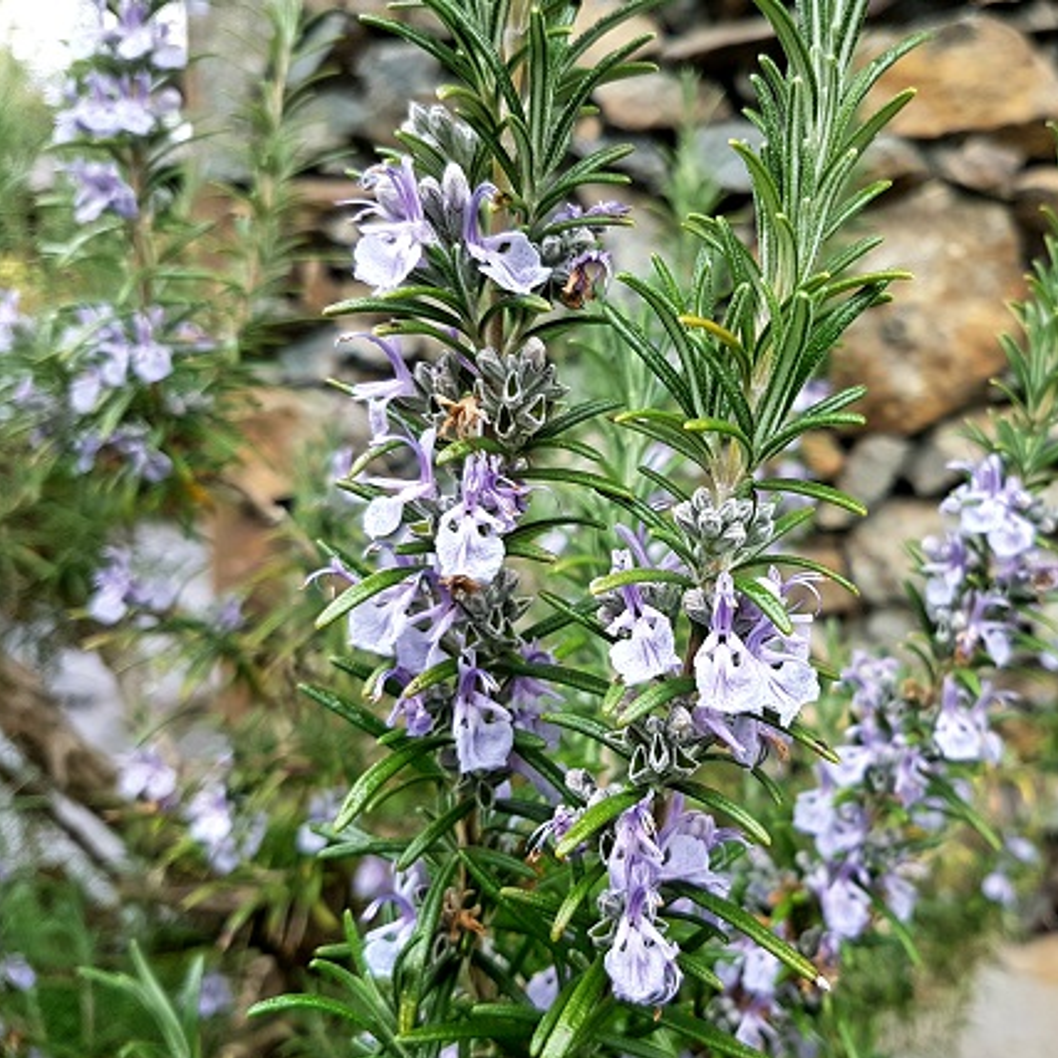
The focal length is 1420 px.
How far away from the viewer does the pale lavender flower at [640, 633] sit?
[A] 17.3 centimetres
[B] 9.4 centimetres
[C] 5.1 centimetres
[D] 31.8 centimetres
A
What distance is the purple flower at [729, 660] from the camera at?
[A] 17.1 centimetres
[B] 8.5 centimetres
A
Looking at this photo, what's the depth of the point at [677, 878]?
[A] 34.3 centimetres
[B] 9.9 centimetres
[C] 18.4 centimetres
C
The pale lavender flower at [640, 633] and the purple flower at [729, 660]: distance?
1.1 centimetres
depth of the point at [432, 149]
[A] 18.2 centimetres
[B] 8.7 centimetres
A
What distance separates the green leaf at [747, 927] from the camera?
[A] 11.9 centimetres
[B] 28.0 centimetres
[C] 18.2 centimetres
C
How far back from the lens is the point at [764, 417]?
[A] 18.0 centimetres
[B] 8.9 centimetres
A
